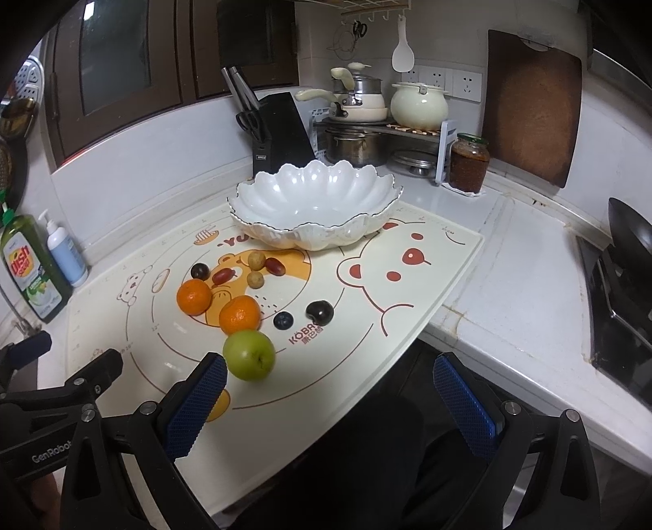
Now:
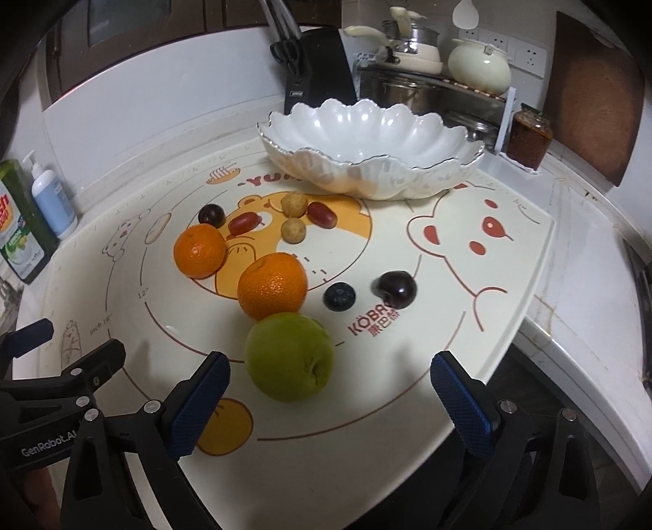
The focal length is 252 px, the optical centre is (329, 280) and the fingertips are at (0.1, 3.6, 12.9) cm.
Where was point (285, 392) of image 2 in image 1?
[246, 374]
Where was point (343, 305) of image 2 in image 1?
[285, 326]
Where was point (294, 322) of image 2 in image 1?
[249, 333]
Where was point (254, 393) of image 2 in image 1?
[231, 378]
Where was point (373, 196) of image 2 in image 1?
[310, 249]
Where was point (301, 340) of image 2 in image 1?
[252, 342]
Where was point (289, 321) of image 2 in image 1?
[246, 333]
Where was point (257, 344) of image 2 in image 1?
[228, 347]
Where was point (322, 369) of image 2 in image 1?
[265, 358]
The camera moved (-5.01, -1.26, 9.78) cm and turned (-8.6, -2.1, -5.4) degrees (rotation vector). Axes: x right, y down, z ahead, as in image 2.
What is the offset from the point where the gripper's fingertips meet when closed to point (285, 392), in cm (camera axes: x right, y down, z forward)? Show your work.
Same point in image 1: (246, 374)
Lens distortion: small
Corrected for the turn = (246, 374) rotated by (8.6, 2.1, 5.4) degrees = (253, 325)
Disparity in y = 325 - 392 = -67 px
Pixels from centre = 325 - 280 = 45 px
Depth = (focal length · move down - pixels from centre · move ahead) / disparity = (252 · (-1.26) - 45 · 9.78) / (-67) = (-317.52 - 440.1) / (-67) = -757.62 / (-67) = 11.3 cm
Right of the camera ≈ -2.1 cm
Down from the camera ≈ 5.5 cm
From the fingertips = (right, down, depth) - fingertips = (-2.1, 5.5, 11.3) - (0.1, 3.6, 12.9) = (-2.2, 1.9, -1.6) cm
Between the fingers? maybe
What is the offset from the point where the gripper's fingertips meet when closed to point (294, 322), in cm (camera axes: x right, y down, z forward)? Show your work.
Same point in image 1: (249, 333)
Lens distortion: too large to triangulate
Depth by eye ≈ 12.2 cm
Right of the camera = (x - centre x) · depth / focal length = (294 - 329) · 12.2 / 252 = -1.7 cm
Down from the camera = (y - centre y) · depth / focal length = (322 - 280) · 12.2 / 252 = 2.0 cm
From the fingertips = (right, down, depth) - fingertips = (-1.7, 2.0, 12.2) - (0.1, 3.6, 12.9) = (-1.8, -1.6, -0.7) cm
Between the fingers? maybe
